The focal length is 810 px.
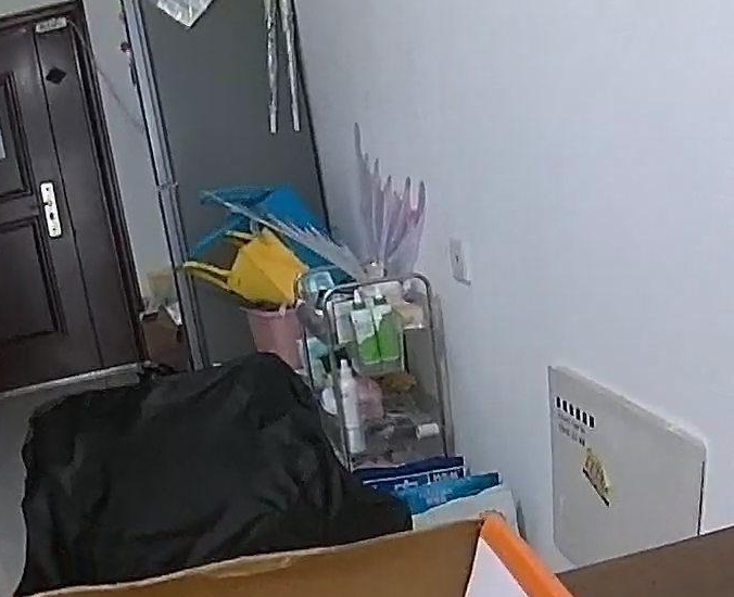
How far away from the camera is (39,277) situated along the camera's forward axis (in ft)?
14.099

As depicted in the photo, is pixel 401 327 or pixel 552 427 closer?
pixel 552 427

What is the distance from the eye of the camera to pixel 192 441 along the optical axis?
1296 millimetres

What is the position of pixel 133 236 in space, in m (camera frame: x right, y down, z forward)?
(-1.290, -0.380, 4.429)

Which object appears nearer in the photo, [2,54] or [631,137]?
[631,137]

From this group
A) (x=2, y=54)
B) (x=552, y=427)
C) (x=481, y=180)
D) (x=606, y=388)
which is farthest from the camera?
(x=2, y=54)

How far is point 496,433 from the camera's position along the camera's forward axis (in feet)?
5.367

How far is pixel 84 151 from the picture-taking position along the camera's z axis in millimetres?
4306

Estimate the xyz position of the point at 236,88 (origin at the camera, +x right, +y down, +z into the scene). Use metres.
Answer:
(-0.430, -0.753, 2.769)

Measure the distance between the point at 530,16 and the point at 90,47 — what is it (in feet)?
11.986

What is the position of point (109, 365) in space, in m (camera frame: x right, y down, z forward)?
(-1.457, 0.354, 4.431)

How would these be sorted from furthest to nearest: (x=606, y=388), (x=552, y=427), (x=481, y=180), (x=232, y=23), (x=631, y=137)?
1. (x=232, y=23)
2. (x=481, y=180)
3. (x=552, y=427)
4. (x=606, y=388)
5. (x=631, y=137)

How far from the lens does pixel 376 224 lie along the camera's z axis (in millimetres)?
2270

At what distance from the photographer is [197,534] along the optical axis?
4.141ft

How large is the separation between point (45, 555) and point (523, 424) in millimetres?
888

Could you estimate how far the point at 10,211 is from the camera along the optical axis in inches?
166.17

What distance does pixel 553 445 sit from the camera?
4.404 ft

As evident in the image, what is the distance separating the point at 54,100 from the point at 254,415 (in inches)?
139.33

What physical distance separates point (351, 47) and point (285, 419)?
1266 millimetres

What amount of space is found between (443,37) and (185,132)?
141.9 cm

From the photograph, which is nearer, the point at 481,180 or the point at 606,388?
the point at 606,388

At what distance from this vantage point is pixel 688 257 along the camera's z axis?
0.934 m

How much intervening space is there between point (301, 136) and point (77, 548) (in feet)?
6.457
